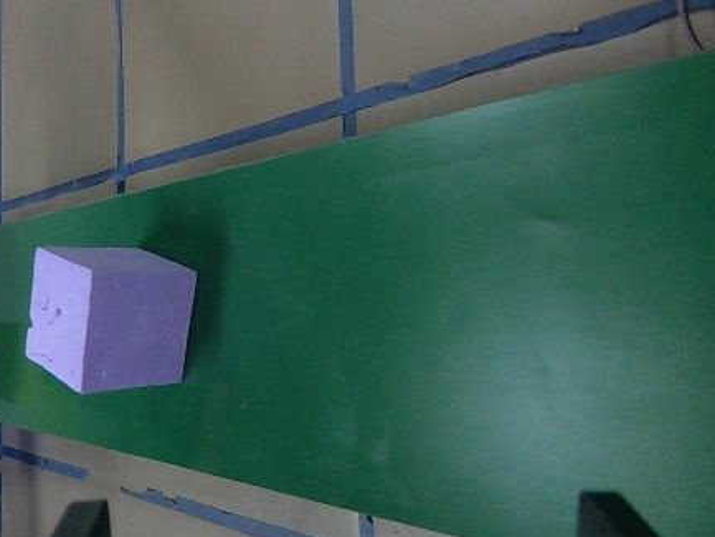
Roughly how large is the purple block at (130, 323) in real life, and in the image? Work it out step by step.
Real size ≈ 8.7 cm
Opposite edges: (30, 313), (189, 329)
Apparent size = √((189 − 30)² + (329 − 313)²) = 160 px
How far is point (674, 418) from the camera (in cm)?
21.3
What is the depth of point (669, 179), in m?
0.22
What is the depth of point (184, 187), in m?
0.40
